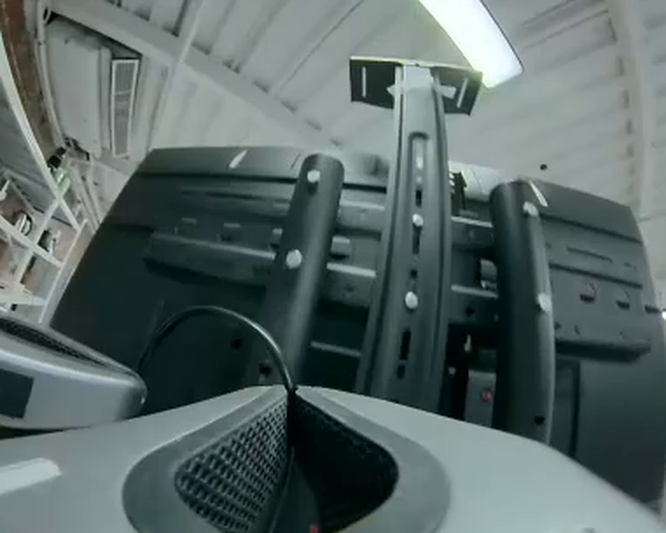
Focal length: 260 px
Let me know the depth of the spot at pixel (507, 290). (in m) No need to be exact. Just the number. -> 0.23
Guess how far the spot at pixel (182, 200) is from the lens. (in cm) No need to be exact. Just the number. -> 33
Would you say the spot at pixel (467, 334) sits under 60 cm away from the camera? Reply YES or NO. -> YES
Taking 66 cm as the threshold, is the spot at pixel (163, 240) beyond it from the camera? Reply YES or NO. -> NO
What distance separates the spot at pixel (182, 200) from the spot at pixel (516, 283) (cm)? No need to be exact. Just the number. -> 40
